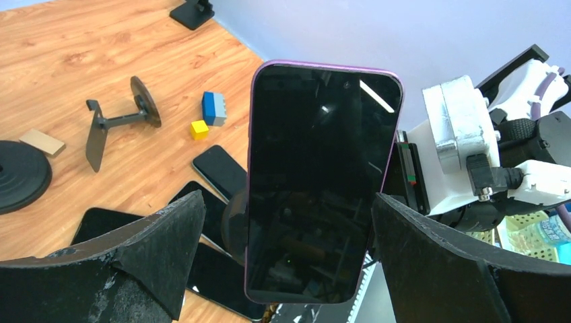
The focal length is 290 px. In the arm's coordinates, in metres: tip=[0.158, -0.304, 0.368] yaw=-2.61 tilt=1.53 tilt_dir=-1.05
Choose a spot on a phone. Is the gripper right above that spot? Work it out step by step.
Phone: at (326, 107)
Spot straight below the gripper: (288, 198)
Offset right in the picture ≈ 0.001 m
Offset up in the picture ≈ 0.025 m
Picture right, in the arm's axes = (cos(yaw), sin(yaw)) = (cos(-2.61), sin(-2.61)) = (-0.862, -0.507)
Picture up, in the arm's axes = (-sin(yaw), cos(yaw)) = (0.507, -0.862)
Move = offset right × picture right + offset up × picture up = 0.001 × (-0.862, -0.507) + 0.025 × (0.507, -0.862) = (0.012, -0.022) m
New position = tip + move = (0.158, -0.304) + (0.012, -0.022) = (0.170, -0.326) m
Length of the move = √(0.012² + (-0.022)²) = 0.025 m
Lined up (within 0.02 m)? 0.025 ≥ 0.02, so no
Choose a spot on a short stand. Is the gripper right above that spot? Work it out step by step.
Short stand: at (147, 114)
Spot straight below the gripper: (288, 198)
Offset right in the picture ≈ -0.140 m
Offset up in the picture ≈ 0.281 m
Picture right, in the arm's axes = (cos(yaw), sin(yaw)) = (cos(-2.61), sin(-2.61)) = (-0.862, -0.507)
Picture up, in the arm's axes = (-sin(yaw), cos(yaw)) = (0.507, -0.862)
Move = offset right × picture right + offset up × picture up = -0.140 × (-0.862, -0.507) + 0.281 × (0.507, -0.862) = (0.263, -0.171) m
New position = tip + move = (0.158, -0.304) + (0.263, -0.171) = (0.421, -0.475) m
Length of the move = √(0.263² + (-0.171)²) = 0.314 m
Lined up (within 0.02 m)? 0.314 ≥ 0.02, so no
